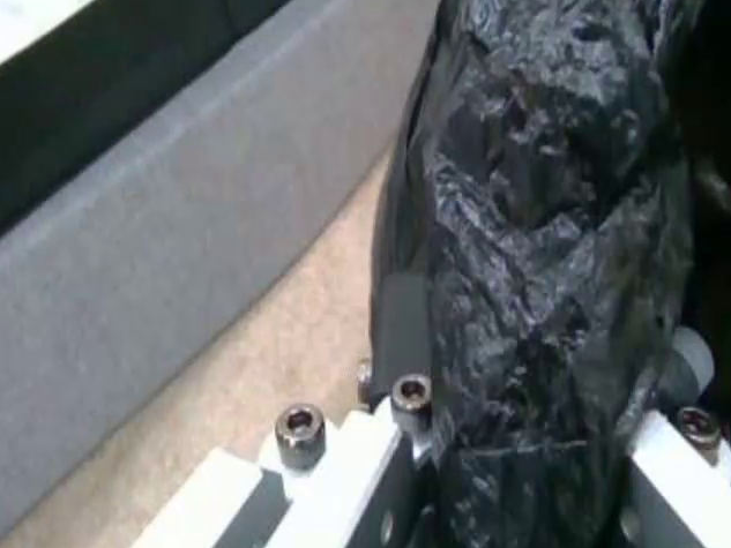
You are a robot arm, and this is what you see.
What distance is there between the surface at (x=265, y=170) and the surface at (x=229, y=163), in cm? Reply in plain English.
Just about 4.2cm.
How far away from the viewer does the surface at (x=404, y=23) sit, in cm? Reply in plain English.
Somewhere near 68.7cm.
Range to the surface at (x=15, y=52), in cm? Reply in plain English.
The depth is 36.2cm.
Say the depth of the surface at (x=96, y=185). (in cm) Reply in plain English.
Roughly 45.2cm.
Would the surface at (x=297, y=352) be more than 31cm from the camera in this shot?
Yes.
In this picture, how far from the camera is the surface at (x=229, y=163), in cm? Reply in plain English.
Its depth is about 52.9cm.
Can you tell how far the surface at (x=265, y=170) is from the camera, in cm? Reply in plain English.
Approximately 56.1cm.
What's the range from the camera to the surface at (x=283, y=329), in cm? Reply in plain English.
Around 57.6cm.
